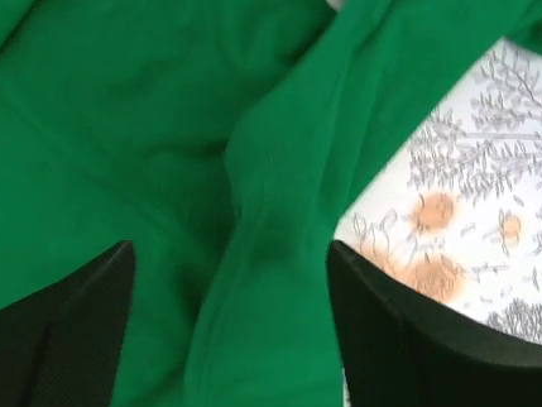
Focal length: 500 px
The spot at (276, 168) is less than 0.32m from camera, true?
Yes.
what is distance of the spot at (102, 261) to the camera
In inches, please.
4.8in.
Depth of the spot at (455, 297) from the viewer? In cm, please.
27.7cm.
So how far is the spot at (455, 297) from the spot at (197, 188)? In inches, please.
6.0in.
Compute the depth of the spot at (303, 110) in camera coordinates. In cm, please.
20.0cm.
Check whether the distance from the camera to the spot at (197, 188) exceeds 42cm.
No.
